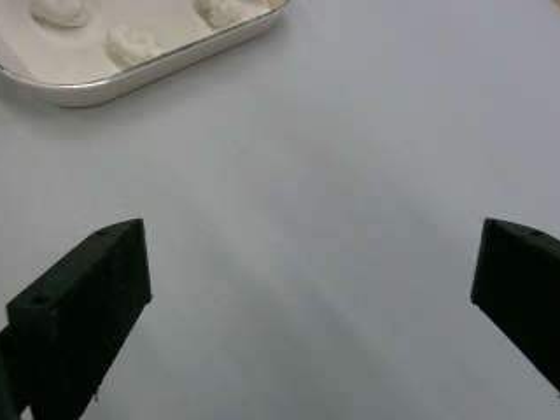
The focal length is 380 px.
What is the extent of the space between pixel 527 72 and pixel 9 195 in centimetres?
30.2

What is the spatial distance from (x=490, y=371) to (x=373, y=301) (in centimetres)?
5.3

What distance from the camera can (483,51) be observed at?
0.253 metres

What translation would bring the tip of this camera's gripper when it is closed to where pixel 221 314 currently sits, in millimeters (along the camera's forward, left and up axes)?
(21, 28, -30)

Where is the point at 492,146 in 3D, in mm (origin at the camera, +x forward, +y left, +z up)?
(211, -118, 35)

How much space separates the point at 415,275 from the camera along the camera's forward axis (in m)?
0.161

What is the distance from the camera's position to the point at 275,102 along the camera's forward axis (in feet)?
0.610

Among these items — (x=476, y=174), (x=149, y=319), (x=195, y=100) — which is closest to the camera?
(x=149, y=319)

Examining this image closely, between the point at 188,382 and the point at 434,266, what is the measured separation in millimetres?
110

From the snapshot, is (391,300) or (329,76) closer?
(391,300)

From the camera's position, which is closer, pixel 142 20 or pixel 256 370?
pixel 256 370

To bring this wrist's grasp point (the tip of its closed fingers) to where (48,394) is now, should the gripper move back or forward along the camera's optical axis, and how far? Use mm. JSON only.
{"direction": "back", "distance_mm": 51}

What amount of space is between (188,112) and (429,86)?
0.462 feet

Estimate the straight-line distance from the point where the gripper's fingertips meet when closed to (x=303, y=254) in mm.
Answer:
41

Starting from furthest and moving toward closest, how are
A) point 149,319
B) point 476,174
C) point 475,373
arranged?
point 476,174, point 475,373, point 149,319

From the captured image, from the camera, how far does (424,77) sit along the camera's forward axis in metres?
0.224

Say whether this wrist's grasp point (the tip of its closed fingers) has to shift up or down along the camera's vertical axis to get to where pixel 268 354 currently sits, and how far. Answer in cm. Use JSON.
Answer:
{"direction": "down", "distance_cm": 4.3}

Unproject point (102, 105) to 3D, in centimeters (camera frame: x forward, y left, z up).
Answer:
(16.1, 7.6, 4.4)

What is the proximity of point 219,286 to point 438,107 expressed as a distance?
16.0 cm

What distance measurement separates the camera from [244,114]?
6.99 inches

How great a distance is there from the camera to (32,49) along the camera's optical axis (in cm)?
16.2

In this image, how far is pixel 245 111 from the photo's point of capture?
0.586 ft

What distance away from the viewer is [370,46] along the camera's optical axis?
22.5cm

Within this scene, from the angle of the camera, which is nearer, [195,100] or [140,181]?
[140,181]

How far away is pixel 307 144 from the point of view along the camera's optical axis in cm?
17.8

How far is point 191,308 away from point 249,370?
0.028 metres

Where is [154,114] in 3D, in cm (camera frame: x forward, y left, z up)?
(16.5, 5.5, 4.2)
